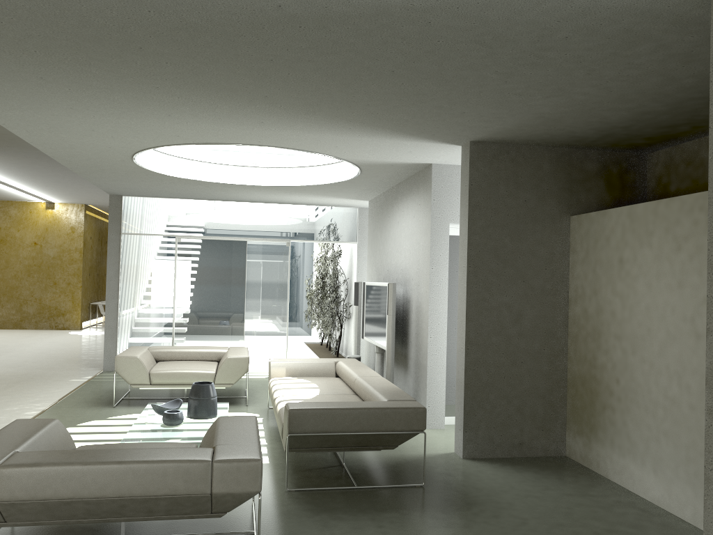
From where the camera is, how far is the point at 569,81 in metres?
3.67

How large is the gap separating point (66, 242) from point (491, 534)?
15092 mm

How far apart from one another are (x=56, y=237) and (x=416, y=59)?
1500cm

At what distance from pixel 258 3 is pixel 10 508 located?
2.61 metres

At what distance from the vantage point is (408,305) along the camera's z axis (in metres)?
7.03

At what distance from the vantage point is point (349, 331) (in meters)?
10.7

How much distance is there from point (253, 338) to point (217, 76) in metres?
6.52

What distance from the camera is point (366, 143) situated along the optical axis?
18.0ft

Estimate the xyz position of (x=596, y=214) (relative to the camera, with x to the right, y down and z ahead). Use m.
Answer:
(1.96, -0.44, 5.05)

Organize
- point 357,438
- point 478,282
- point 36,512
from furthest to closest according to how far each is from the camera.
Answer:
point 478,282
point 357,438
point 36,512

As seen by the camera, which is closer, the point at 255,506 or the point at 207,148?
the point at 255,506

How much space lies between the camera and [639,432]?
4.42m

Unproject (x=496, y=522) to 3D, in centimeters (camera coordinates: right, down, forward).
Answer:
(87, 159, 384)

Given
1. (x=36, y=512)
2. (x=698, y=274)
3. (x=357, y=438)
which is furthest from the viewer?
(x=357, y=438)

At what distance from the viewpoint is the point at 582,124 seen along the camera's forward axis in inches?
183

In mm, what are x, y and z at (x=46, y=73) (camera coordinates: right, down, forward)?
(-1904, -1190, 3791)

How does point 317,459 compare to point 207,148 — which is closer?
point 317,459

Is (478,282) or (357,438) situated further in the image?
(478,282)

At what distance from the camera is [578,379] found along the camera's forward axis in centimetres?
524

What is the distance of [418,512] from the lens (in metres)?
3.98

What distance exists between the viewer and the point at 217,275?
973cm

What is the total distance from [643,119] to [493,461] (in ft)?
9.63

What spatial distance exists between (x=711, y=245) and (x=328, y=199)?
715 centimetres
